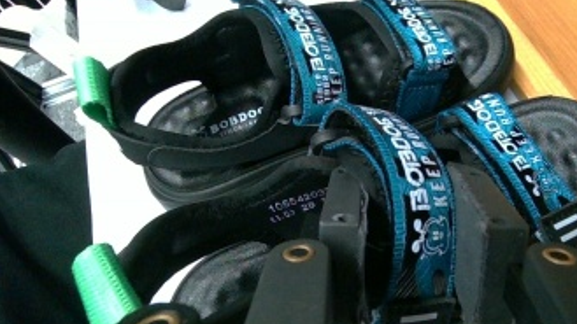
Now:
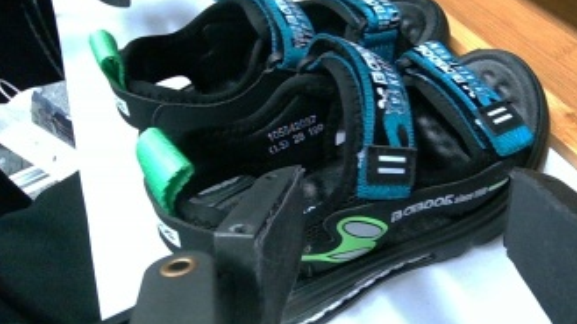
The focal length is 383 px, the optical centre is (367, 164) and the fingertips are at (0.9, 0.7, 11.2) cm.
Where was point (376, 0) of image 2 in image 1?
[429, 34]
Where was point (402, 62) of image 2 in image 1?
[448, 119]
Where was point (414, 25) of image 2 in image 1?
[473, 52]
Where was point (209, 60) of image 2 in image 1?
[225, 63]
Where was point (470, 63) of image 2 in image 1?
[535, 113]
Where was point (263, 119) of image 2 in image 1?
[264, 194]
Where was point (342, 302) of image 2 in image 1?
out of view
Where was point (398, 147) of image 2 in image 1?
[431, 302]
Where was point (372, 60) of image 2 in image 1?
[413, 164]
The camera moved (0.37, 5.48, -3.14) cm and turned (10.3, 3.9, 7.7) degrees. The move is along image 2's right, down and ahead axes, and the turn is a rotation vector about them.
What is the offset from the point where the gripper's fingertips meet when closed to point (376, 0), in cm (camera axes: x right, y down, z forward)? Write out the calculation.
Same point in image 1: (429, 34)
Lens distortion: small
Without the rotation = (429, 34) rotated by (-10.3, -3.9, -7.7) degrees = (388, 103)
Shift in y = 103 - 0 = 103 px
Pixels from centre = 103 - 164 = -61 px
Depth = (focal length * move down - pixels from centre * move ahead) / shift = (383 * 5.48 - (-61) * (-3.14)) / 103 = (2098.84 - 191.54) / 103 = 1907.3 / 103 = 18.5 cm
Right of the camera = (x - centre x) * depth / focal length = (376 - 367) * 18.5 / 383 = 0.4 cm
Down from the camera = (y - centre y) * depth / focal length = (0 - 164) * 18.5 / 383 = -7.9 cm
Offset = (right, down, depth) - fingertips = (0.4, -7.9, 18.5) - (0.9, 0.7, 11.2) = (-0.5, -8.6, 7.3) cm
Between the fingers? no
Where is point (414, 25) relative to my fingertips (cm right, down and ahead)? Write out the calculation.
Same point in image 1: (473, 52)
Lens distortion: small
Without the rotation = (473, 52) rotated by (-10.3, -3.9, -7.7) degrees = (431, 114)
Shift in y = 114 - 25 = 89 px
Pixels from centre = 114 - 164 = -50 px
Depth = (focal length * move down - pixels from centre * move ahead) / shift = (383 * 5.48 - (-50) * (-3.14)) / 89 = (2098.84 - 157) / 89 = 1941.84 / 89 = 21.8 cm
Right of the camera = (x - centre x) * depth / focal length = (414 - 367) * 21.8 / 383 = 2.7 cm
Down from the camera = (y - centre y) * depth / focal length = (25 - 164) * 21.8 / 383 = -7.9 cm
Offset = (right, down, depth) - fingertips = (2.7, -7.9, 21.8) - (0.9, 0.7, 11.2) = (1.8, -8.6, 10.6) cm
Between the fingers? no
